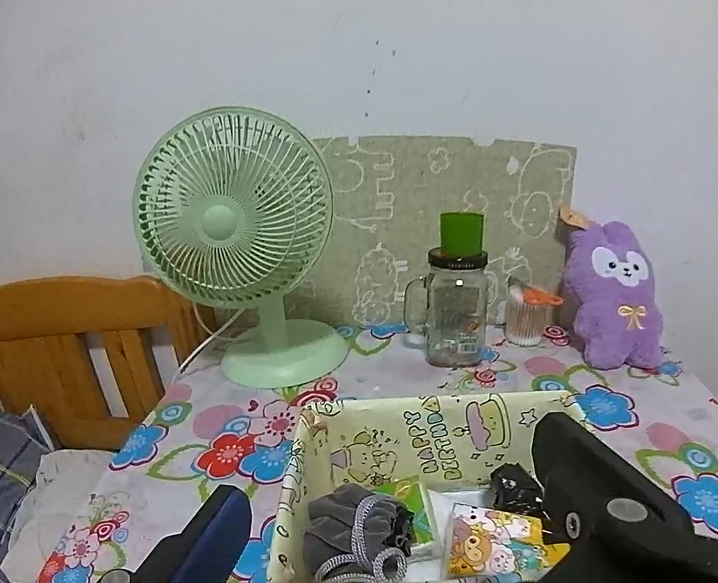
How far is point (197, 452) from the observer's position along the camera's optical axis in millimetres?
396

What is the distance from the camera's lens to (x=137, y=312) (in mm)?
661

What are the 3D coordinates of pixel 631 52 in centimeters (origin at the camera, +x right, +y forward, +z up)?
(37.9, 49.1, 38.4)

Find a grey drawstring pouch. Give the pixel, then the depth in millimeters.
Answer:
(360, 528), 189 millimeters

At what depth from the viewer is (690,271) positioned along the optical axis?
22.89 inches

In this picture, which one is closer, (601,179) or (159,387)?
(601,179)

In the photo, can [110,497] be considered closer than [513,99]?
Yes

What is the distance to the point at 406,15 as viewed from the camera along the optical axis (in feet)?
1.714

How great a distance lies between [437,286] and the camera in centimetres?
50.3

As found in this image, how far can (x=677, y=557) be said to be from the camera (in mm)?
40

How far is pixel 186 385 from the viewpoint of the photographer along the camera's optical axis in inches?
20.64

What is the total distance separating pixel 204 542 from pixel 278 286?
0.387m

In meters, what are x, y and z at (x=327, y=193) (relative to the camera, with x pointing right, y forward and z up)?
(-0.032, 0.424, 0.096)

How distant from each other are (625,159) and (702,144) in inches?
6.14

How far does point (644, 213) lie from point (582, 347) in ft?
0.799

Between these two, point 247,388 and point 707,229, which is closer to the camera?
point 247,388

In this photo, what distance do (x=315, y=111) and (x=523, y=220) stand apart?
1.099 feet

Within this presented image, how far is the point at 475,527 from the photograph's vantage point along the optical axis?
0.218 metres
